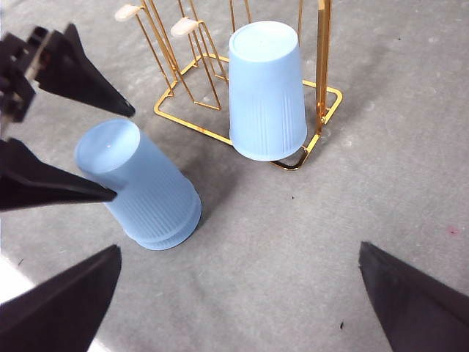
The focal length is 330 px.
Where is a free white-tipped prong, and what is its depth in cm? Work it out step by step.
Position in the image: (182, 27)
Edge pixels: (171, 34), (195, 20)
Size in the image = sqrt((195 - 171)^2 + (34 - 20)^2) = 28 px
True size ≈ 2.6 cm
Depth = focal length * true size / size in the image = 330 * 2.6 / 28 = 30.6 cm
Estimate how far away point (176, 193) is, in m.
0.31
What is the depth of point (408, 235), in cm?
30.7
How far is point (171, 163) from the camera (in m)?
0.31
